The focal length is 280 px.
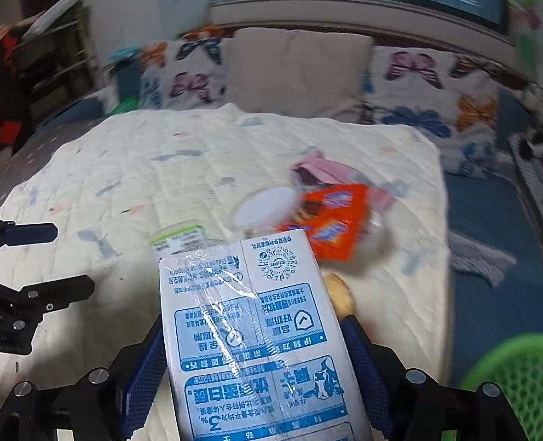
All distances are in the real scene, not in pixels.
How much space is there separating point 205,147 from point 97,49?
6.011 ft

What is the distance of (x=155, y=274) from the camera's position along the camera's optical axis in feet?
0.866

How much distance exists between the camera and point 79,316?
0.228 metres

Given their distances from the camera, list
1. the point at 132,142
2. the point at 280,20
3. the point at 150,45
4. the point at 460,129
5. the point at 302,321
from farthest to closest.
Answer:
the point at 280,20 → the point at 150,45 → the point at 460,129 → the point at 132,142 → the point at 302,321

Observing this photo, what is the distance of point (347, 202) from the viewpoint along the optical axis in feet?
0.819

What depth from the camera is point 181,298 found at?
0.345 ft

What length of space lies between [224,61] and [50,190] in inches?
37.48

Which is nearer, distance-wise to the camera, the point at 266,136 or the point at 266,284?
the point at 266,284

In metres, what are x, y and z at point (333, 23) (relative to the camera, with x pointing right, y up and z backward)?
(0.401, 1.239, -1.431)

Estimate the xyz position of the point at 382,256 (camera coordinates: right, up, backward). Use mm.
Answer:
(111, -34, -266)

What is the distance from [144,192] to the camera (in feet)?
1.209

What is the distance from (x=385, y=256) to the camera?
26.6 cm

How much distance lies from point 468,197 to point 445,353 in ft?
2.755

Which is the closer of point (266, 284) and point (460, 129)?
point (266, 284)

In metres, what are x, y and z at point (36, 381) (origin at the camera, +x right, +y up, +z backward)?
(-0.228, -0.151, -0.169)

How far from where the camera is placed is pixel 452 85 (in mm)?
788

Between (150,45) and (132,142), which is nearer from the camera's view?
(132,142)

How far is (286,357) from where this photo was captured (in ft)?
0.297

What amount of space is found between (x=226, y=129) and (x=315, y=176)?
0.252m

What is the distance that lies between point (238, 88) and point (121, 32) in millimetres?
1031

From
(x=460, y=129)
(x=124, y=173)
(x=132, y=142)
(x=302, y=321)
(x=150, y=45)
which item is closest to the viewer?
(x=302, y=321)

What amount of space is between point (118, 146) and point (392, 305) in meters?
0.541

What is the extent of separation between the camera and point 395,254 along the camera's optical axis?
267 mm
